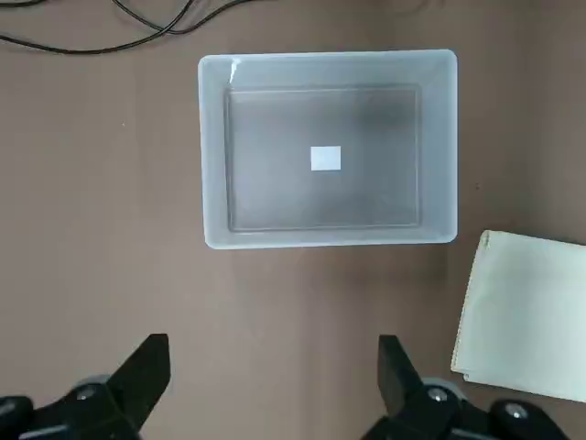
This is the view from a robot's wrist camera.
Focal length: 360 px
| the surface at (x=257, y=50) distance from lens | 536 mm |
| true distance the surface at (x=341, y=121) to the surface at (x=193, y=330) | 400 mm |
| estimated depth of the surface at (x=193, y=330) | 563 mm |
| the surface at (x=341, y=121) observed depth | 544 mm |
| the surface at (x=412, y=324) z-depth | 562 mm |
